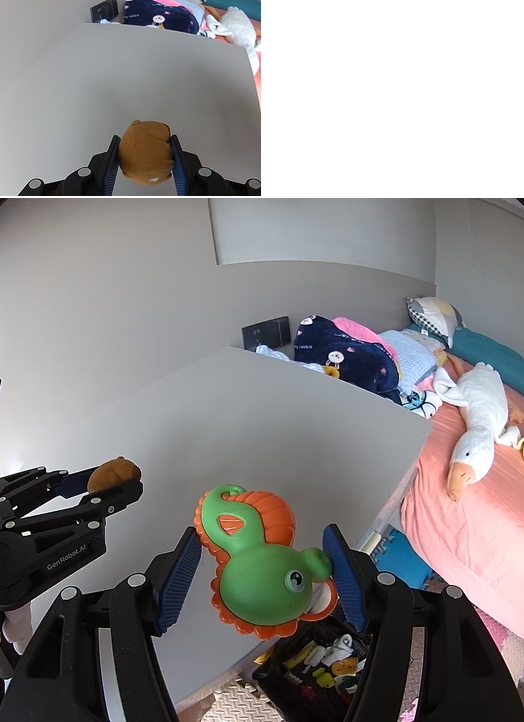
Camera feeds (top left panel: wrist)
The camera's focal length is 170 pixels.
Can you tell whether the small brown plush toy at [145, 158] is broader than 1 cm? Answer: yes
What's the distance from my viewpoint to the small brown plush toy at [145, 158]? Answer: roughly 9.1 cm
What is the depth value of the white table at [118, 82]? Answer: roughly 27.0 cm
